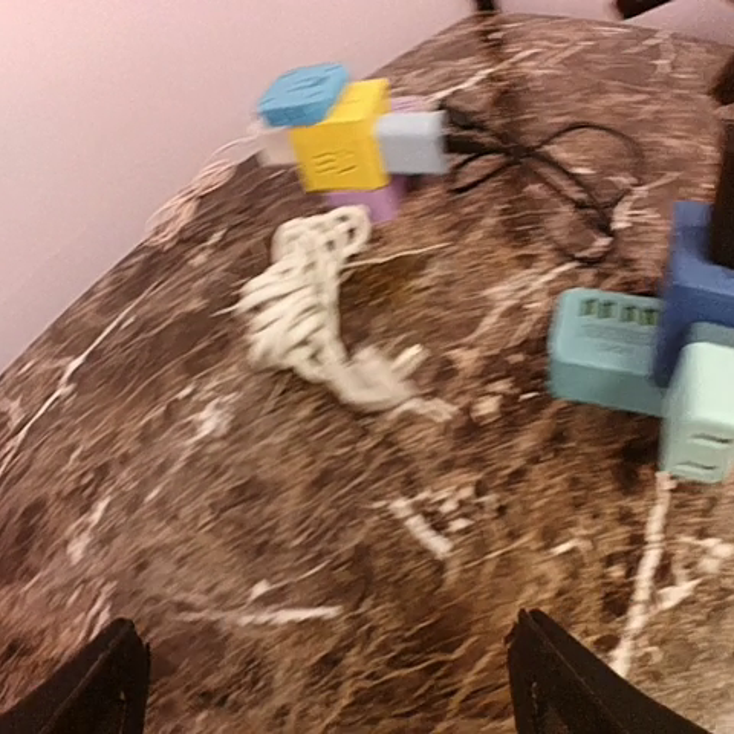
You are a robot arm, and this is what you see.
**What's the along-axis gap between the gripper tips and the teal power strip near (603, 332)? Reply in plain English.**
To be level with the teal power strip near (603, 332), the gripper must still advance 15.1 centimetres.

**Left or right of the claw is the teal power strip near (603, 332)? Reply in plain English.**
In this image, the teal power strip near (603, 332) sits on the gripper's right.

**Quick one: in the hand's frame, is the teal power strip near (603, 332) up or down from the tool line, and how far? Reply in plain English.**
The vertical component of the teal power strip near (603, 332)'s offset from the gripper axis, in the wrist image, is 1.2 centimetres up.

